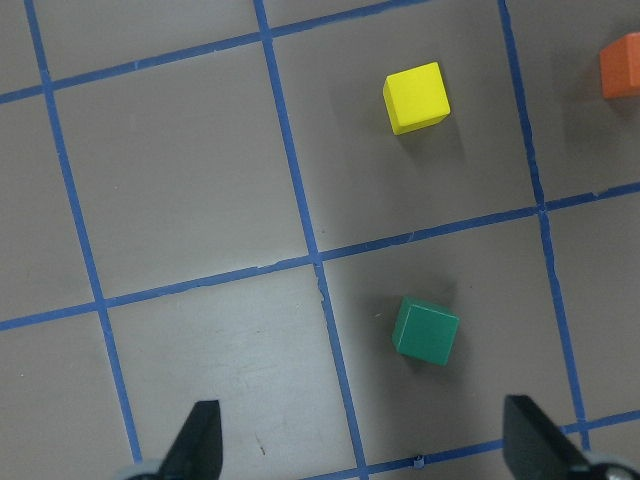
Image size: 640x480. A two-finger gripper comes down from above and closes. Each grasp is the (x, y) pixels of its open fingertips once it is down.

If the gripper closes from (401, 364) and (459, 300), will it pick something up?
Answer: Yes

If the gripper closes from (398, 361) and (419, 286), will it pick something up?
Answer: Yes

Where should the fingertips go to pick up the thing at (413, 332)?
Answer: [[414, 367], [432, 289]]

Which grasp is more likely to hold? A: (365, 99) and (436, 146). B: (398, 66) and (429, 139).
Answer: B

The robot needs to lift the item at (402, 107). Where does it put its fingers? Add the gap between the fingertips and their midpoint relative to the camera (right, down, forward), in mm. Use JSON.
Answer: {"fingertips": [[378, 113], [447, 93]], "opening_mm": 72, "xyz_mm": [90, -139, 464]}

